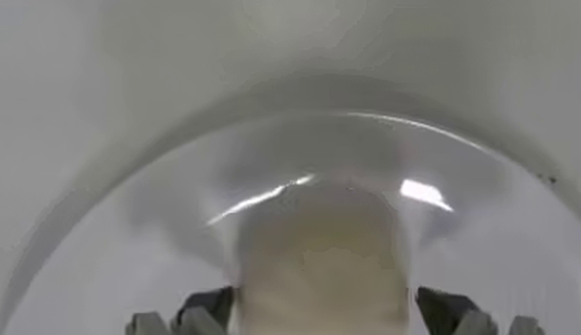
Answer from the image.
Q1. Depth estimate for pixel (215, 205), please. In cm, please.
A1. 23.4

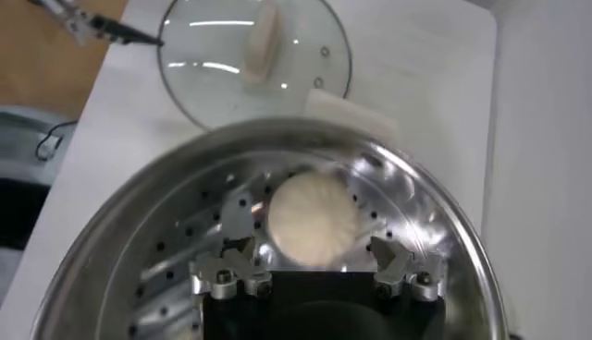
Q2. Depth estimate for pixel (356, 35), please. In cm, please.
A2. 48.8

